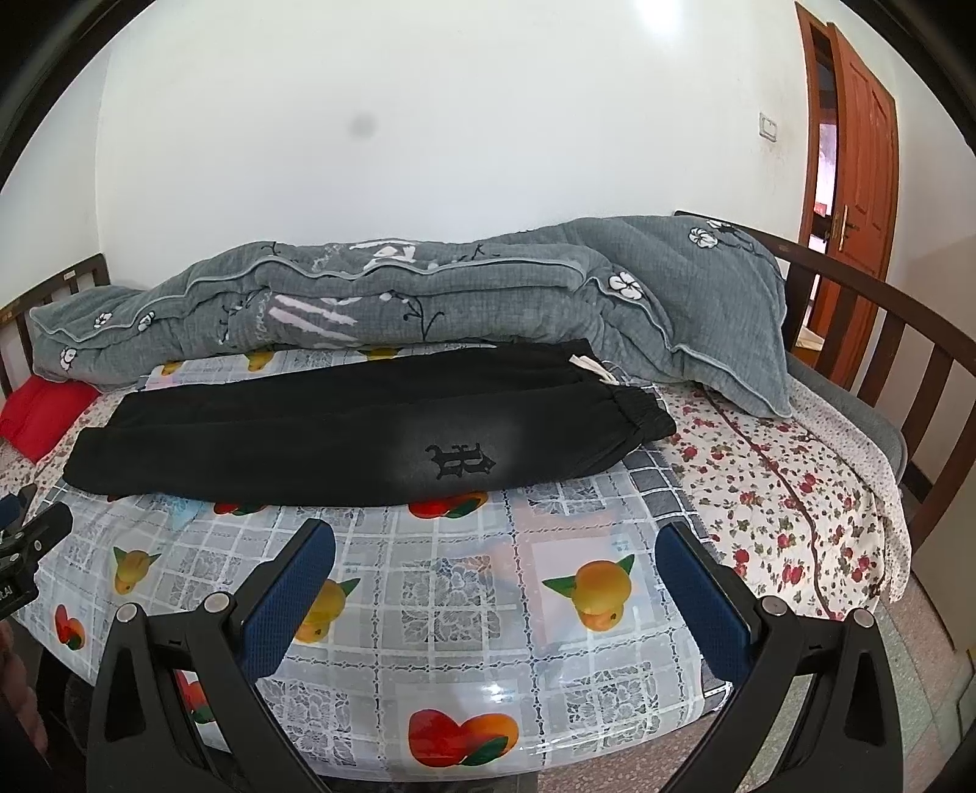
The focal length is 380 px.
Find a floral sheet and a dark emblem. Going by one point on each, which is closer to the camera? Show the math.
Floral sheet: pixel (787, 519), depth: about 33.8 cm
Dark emblem: pixel (459, 461), depth: about 40.6 cm
Compare the depths: 33.8 < 40.6
Answer: floral sheet
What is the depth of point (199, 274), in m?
0.590
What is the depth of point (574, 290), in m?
0.612
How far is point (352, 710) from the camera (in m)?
0.206
